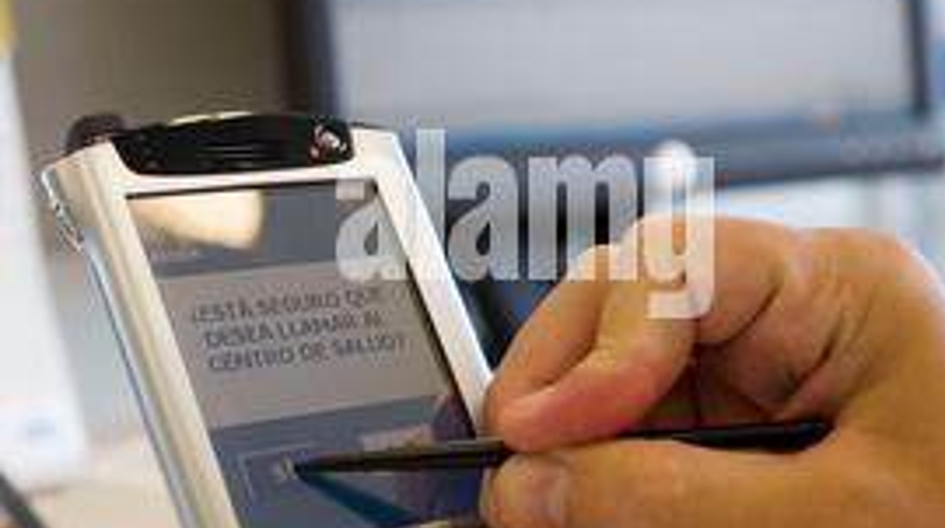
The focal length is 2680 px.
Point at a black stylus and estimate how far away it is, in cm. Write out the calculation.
Pixel: (498, 449)
Endpoints: (295, 470), (827, 428)
Apparent size = √((827 − 295)² + (470 − 428)²) = 534 px
Real size ≈ 9.0 cm
Distance from the camera = focal length × real size ÷ apparent size = 2680 × 9.0 ÷ 534 = 45.2 cm
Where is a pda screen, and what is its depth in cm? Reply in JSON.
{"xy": [306, 358], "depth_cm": 46.3}
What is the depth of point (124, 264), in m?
0.445
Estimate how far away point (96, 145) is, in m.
0.459
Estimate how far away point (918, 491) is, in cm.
45.0
